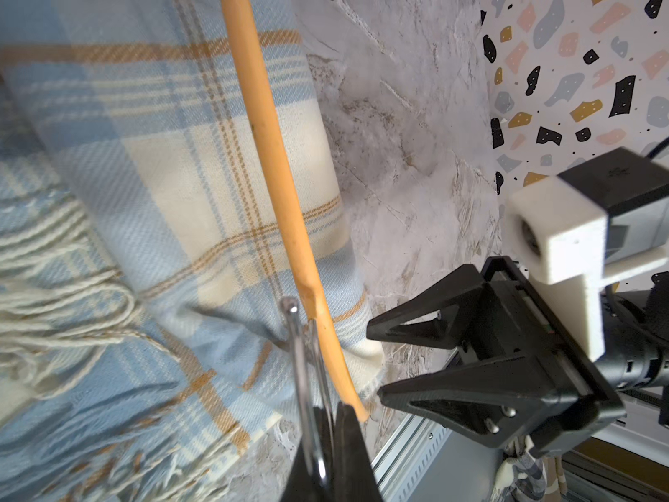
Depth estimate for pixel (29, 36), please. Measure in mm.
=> 115 mm
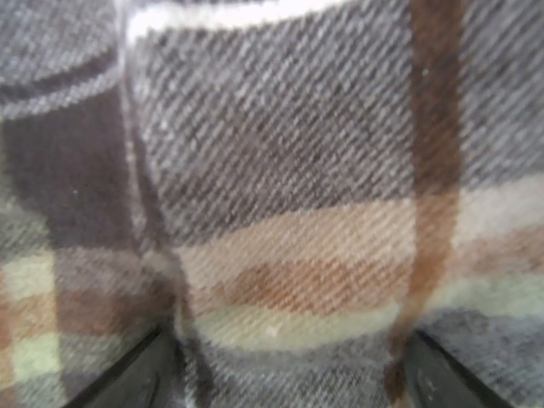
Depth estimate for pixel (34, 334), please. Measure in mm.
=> 84 mm
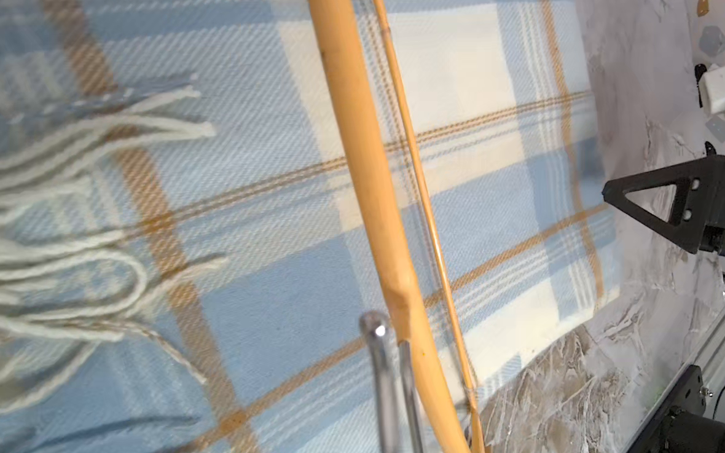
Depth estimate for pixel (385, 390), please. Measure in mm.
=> 76 mm
